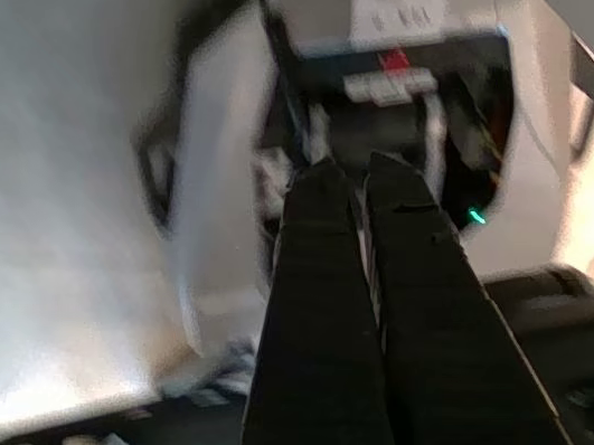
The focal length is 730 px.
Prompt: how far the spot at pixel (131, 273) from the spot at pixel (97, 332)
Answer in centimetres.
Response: 17.7

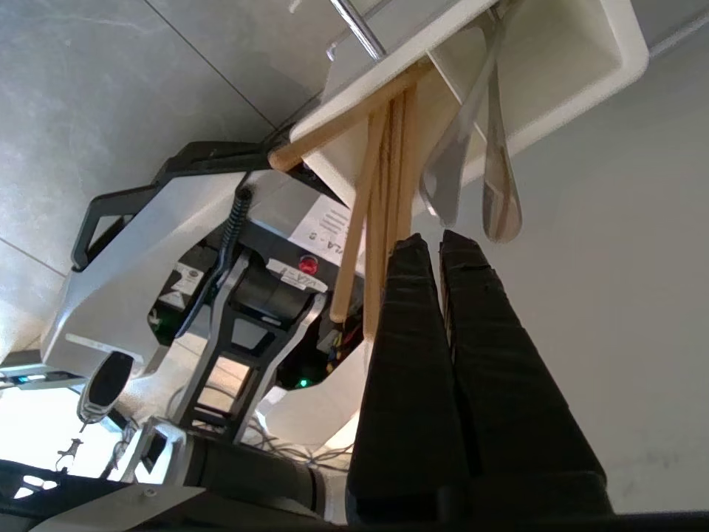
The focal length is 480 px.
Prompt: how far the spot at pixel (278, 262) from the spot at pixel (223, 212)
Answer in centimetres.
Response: 10.9

